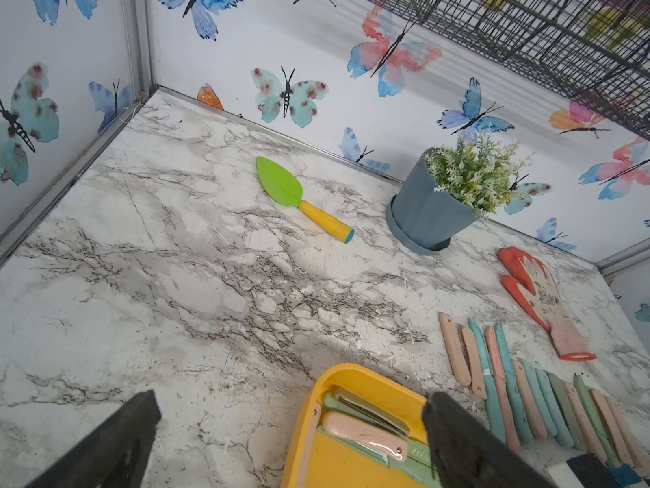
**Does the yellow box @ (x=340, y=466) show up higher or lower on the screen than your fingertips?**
lower

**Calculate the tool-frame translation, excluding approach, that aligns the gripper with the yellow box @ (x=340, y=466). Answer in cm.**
5.7 centimetres right; 23.0 centimetres down

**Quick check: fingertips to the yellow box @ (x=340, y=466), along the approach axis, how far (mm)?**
around 96 millimetres

